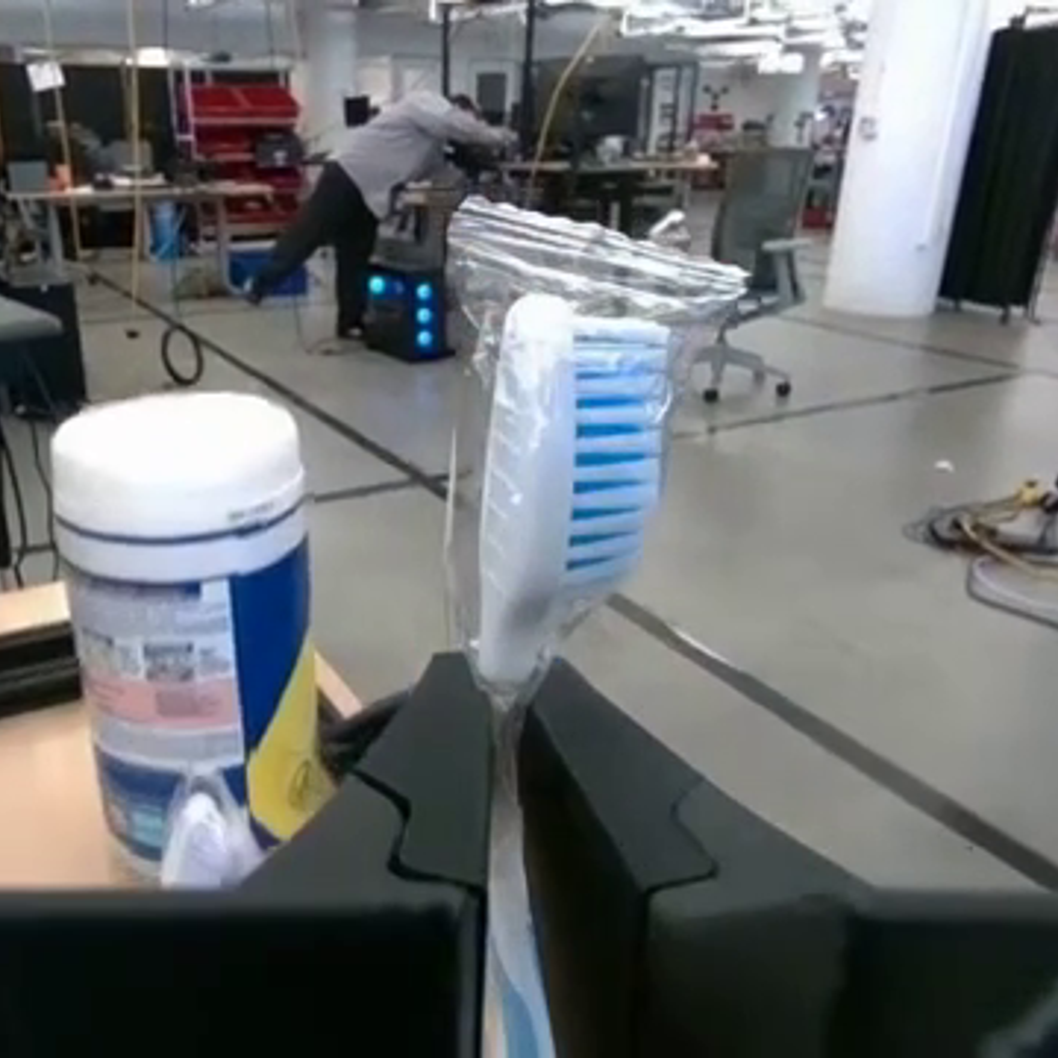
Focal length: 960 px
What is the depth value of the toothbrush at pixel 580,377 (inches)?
~3.4 inches.
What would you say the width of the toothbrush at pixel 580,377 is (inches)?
~0.7 inches.
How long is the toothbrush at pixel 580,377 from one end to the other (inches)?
~1.2 inches.
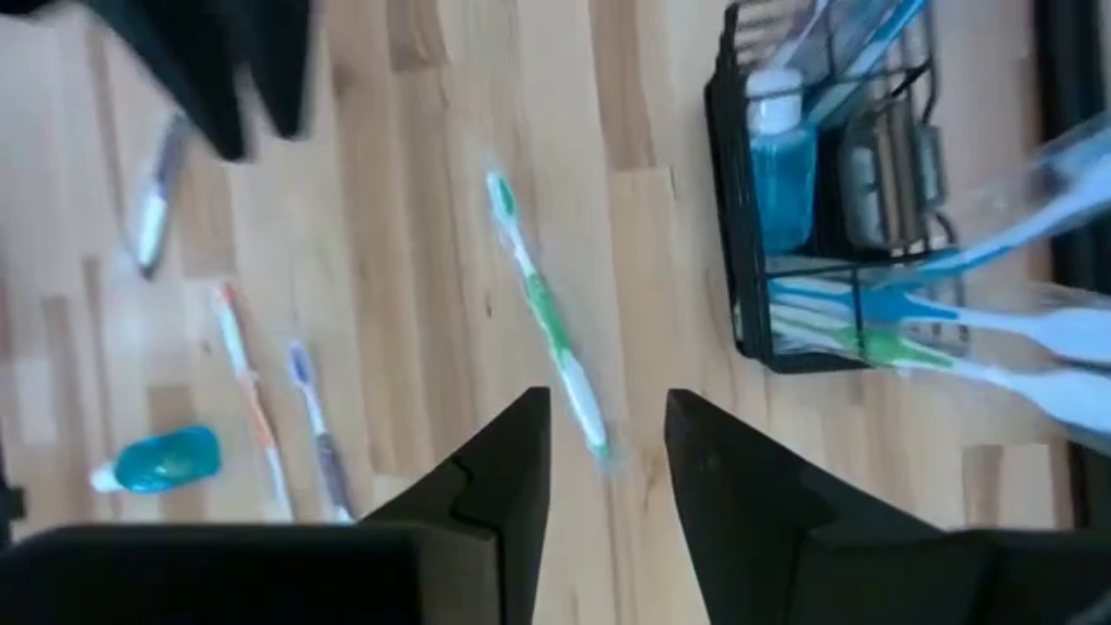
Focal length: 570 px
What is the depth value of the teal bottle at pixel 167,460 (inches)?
~15.3 inches.
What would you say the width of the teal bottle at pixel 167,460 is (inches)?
~1.5 inches.
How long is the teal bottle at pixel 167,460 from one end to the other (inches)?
~3.8 inches.
